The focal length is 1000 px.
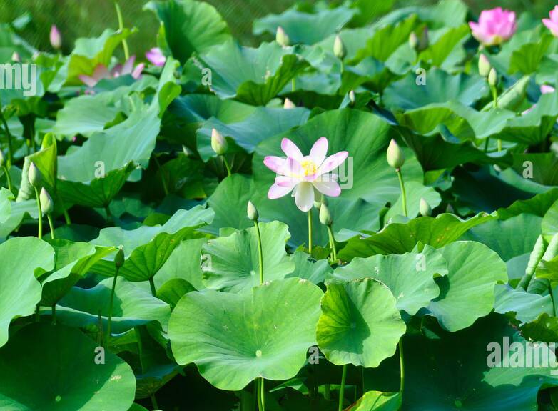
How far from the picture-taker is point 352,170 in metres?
2.00

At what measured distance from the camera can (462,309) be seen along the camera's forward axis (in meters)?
1.41

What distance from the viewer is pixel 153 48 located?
9.45 feet

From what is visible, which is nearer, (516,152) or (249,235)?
(249,235)

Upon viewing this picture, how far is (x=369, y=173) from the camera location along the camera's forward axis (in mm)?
1997

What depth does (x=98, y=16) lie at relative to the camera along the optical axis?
5.11 meters

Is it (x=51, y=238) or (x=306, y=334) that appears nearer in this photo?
(x=306, y=334)

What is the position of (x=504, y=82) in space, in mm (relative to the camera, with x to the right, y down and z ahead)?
(600, -326, 2634)

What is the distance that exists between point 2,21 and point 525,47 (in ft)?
11.5

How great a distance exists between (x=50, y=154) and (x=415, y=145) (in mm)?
697

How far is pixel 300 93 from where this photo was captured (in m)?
2.28

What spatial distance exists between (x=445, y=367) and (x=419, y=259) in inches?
6.3

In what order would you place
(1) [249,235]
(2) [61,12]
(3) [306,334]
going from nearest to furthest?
1. (3) [306,334]
2. (1) [249,235]
3. (2) [61,12]

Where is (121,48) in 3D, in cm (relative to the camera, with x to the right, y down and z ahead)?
(-72, -72, 463)

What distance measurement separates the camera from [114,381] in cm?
137

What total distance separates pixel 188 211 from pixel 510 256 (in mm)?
578

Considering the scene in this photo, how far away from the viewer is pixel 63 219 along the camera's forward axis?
2.13 metres

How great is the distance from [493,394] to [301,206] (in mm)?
430

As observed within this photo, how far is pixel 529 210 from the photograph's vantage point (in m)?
1.82

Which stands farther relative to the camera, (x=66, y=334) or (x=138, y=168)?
(x=138, y=168)

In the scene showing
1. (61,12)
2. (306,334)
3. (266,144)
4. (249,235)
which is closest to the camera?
(306,334)

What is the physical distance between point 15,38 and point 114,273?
2.06 meters

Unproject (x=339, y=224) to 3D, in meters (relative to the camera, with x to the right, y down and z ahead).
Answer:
(0.11, 0.04, 1.89)
